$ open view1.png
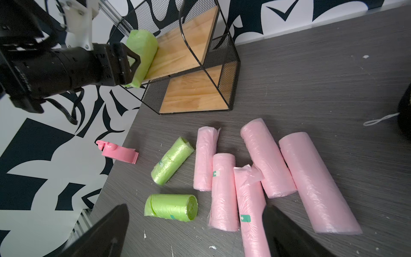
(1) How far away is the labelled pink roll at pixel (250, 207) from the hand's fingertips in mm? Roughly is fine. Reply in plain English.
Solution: Approximately 187 mm.
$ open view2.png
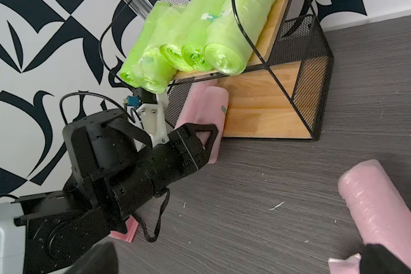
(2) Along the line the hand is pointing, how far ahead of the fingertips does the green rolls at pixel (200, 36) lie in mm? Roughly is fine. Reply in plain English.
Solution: About 263 mm along the axis.
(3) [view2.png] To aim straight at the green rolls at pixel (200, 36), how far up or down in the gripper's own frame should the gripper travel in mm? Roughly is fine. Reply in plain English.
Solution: Estimate: 11 mm up.
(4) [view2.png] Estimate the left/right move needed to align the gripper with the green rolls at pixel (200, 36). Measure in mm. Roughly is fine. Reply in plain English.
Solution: Roughly 54 mm left.
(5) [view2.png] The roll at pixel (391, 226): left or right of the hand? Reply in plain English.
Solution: right
